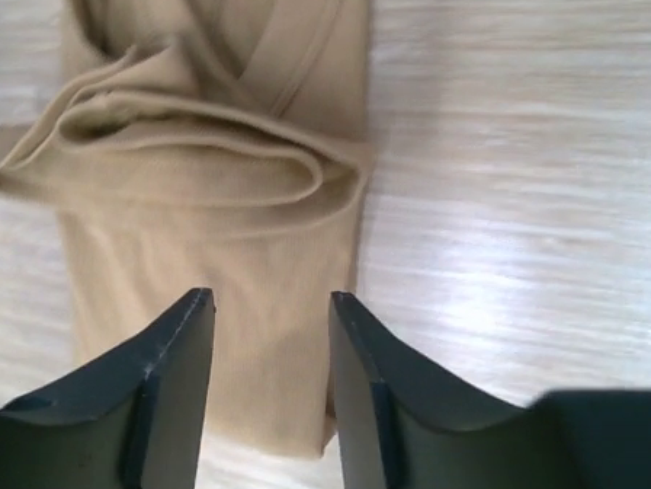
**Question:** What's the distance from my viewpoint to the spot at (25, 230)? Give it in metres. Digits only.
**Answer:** 0.318

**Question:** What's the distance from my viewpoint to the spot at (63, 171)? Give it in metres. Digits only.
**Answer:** 0.233

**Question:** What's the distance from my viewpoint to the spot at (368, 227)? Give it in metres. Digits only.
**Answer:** 0.246

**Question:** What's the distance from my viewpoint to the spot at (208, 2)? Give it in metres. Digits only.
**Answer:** 0.237

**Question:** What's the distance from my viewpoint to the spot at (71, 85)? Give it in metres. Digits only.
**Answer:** 0.213

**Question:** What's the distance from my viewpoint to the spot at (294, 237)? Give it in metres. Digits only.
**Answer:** 0.233

